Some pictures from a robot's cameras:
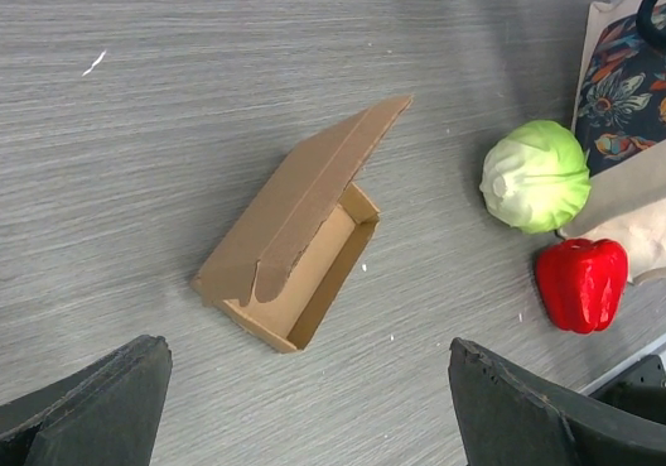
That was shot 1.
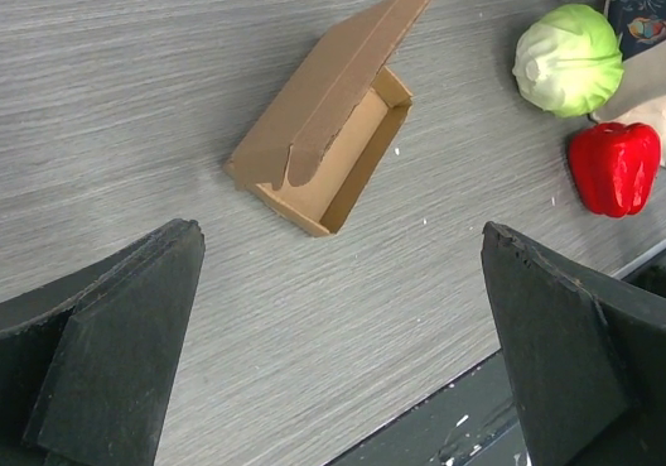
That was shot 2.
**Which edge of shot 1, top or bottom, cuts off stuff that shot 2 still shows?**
bottom

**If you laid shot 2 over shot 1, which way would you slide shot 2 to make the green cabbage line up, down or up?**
down

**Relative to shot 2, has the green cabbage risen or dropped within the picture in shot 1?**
dropped

